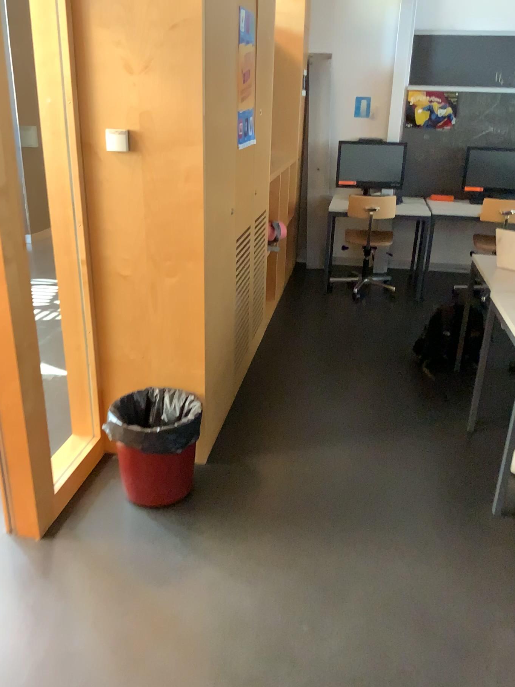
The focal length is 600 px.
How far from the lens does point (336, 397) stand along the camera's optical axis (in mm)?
3425

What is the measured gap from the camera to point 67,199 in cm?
231

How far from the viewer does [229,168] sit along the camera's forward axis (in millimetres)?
2609

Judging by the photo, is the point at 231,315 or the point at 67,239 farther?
the point at 231,315

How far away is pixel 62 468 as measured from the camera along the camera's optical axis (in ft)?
8.32

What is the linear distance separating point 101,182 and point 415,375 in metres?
2.29

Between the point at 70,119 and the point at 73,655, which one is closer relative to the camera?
the point at 73,655

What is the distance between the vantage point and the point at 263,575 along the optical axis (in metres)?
2.13

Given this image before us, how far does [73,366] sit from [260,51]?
1974mm

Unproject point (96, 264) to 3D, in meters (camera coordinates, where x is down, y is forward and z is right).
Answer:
(-0.32, 2.42, -0.65)

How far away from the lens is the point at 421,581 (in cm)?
212

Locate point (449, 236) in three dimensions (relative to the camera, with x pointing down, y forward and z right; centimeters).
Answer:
(-88, 494, 158)

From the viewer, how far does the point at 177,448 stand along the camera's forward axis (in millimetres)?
2287

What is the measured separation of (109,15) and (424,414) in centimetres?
241

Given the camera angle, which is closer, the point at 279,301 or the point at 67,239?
the point at 67,239

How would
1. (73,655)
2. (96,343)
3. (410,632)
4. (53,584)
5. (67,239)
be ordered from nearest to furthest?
(73,655) < (410,632) < (53,584) < (67,239) < (96,343)

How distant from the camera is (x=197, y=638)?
1.86 metres

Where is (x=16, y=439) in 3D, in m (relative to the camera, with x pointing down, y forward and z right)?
(0.33, 2.07, -0.82)

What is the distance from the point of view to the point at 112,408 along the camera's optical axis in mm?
2574

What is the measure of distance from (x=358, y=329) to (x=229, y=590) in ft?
9.03

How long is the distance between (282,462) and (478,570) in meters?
0.95

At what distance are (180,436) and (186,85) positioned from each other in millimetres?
1271

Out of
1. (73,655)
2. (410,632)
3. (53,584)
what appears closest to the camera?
(73,655)
